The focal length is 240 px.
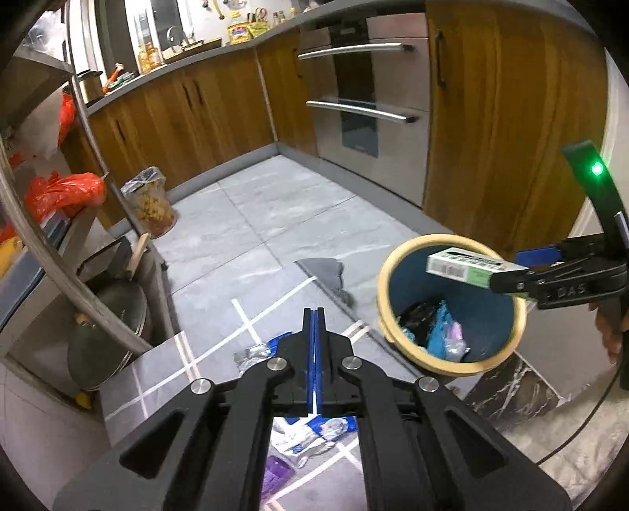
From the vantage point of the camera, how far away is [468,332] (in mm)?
447

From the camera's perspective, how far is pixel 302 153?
48.41 inches

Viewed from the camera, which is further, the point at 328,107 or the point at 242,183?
the point at 242,183

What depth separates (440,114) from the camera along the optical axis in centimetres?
46.2

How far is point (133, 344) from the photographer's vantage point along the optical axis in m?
0.333

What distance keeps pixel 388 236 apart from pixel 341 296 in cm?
39.5

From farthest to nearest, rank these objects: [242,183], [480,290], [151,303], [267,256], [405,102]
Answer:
[242,183], [267,256], [151,303], [405,102], [480,290]

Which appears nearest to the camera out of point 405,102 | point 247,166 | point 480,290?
point 480,290

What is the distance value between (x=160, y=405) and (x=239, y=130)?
139.9cm

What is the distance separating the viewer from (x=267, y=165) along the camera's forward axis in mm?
1400

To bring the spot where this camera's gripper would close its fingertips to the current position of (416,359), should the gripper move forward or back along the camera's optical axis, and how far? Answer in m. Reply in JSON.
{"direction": "forward", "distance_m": 0.136}

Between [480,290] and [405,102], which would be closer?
[480,290]

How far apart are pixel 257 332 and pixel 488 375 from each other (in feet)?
1.792

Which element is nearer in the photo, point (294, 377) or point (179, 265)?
point (294, 377)

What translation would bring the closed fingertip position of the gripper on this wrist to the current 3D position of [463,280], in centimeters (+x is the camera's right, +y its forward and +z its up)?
(14.5, 6.6, 1.3)

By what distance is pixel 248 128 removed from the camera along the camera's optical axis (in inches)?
49.97

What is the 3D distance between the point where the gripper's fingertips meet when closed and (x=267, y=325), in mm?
261

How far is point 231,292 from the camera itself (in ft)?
2.418

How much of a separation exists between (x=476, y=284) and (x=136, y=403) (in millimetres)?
520

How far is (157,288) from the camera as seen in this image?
63.6 centimetres

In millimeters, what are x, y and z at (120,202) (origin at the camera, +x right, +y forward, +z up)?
(-654, 620, 188)

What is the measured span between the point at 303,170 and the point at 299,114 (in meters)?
0.328

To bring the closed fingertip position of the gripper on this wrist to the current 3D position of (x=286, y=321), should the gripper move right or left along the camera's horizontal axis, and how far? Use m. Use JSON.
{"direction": "left", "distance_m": 0.039}

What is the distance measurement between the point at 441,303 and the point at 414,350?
26.6 centimetres

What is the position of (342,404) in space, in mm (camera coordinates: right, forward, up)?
(9, 62, -43)

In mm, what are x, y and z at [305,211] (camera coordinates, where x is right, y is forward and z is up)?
(-25, 983, 189)

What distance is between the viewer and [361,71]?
57.6 cm
